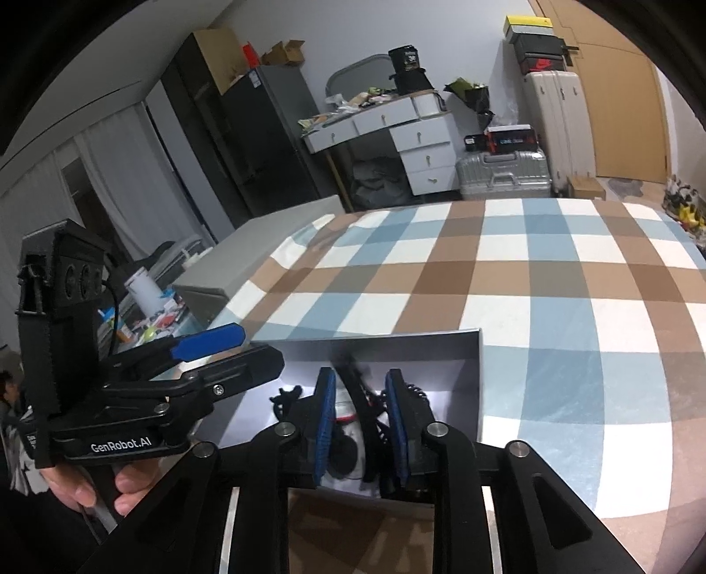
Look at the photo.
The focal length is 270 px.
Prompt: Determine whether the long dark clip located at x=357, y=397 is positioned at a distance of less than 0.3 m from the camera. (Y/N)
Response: Y

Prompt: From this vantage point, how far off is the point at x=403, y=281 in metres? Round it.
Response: 0.32

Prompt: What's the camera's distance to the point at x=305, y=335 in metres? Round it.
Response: 0.31

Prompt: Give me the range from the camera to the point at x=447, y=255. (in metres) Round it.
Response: 0.33

